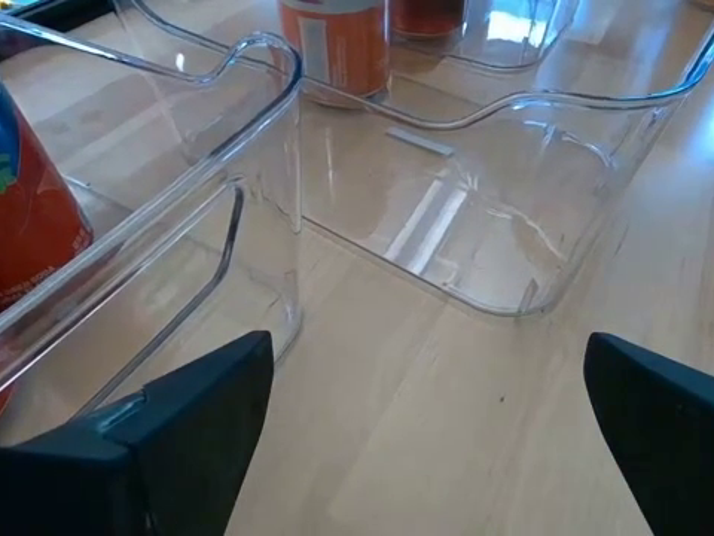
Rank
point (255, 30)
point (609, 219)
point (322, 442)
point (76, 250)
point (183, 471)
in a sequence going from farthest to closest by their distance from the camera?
point (255, 30)
point (609, 219)
point (76, 250)
point (322, 442)
point (183, 471)

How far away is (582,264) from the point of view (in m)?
0.215

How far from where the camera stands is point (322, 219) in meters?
0.240

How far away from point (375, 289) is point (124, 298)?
0.359ft

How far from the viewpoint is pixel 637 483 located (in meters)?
0.085

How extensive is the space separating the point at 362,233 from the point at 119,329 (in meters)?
0.114

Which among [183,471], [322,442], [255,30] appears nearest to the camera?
[183,471]

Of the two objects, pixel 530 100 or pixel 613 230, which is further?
pixel 530 100

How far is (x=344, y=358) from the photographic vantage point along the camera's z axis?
0.617ft

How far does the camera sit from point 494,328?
0.194 m

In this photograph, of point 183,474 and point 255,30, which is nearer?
point 183,474

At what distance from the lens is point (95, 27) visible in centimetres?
39.7

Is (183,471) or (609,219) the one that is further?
(609,219)

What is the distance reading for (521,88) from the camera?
317 millimetres

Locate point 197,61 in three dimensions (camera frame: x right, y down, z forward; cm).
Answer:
(-11.6, -14.9, 35.2)

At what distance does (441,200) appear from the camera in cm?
24.6

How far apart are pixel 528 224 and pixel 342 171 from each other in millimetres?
101

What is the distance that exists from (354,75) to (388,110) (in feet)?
0.102

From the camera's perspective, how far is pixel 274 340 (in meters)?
0.194

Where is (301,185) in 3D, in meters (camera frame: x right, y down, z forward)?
(-0.029, -0.044, 0.257)

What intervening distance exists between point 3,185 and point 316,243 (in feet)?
0.396

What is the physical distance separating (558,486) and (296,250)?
0.143 m

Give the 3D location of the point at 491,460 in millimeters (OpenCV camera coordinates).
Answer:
(45, 65, 160)
